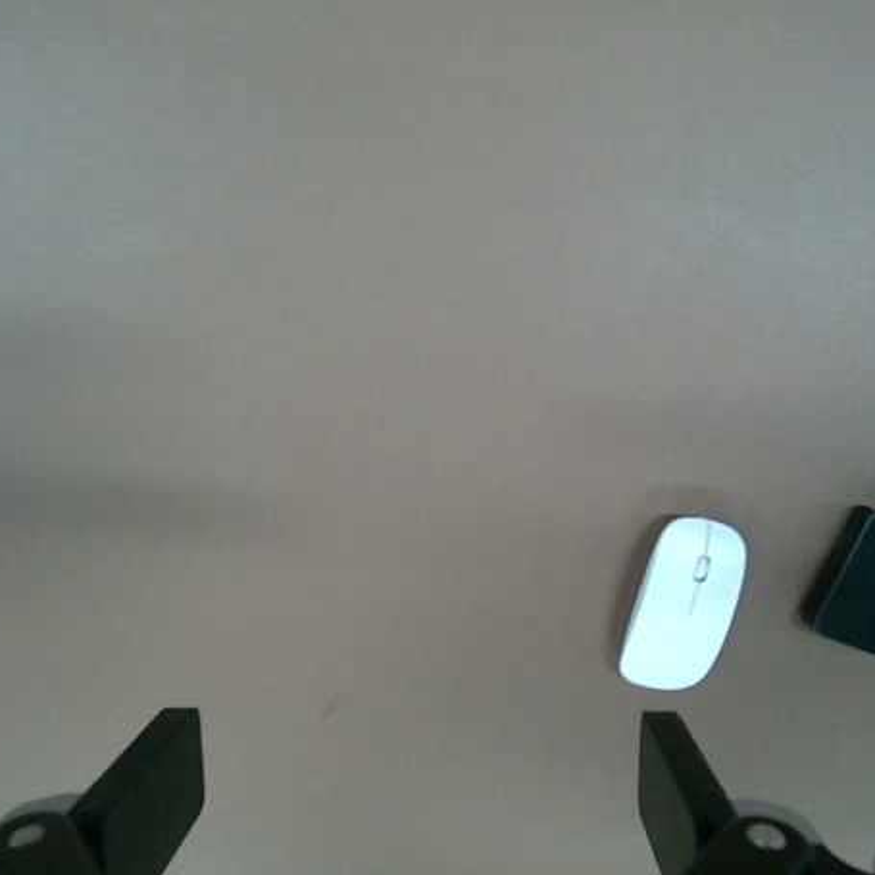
Which border of the frame, left or right, lies furthest from the mouse? -> left
Would the test x < width / 2 evaluate to true for the mouse? -> no
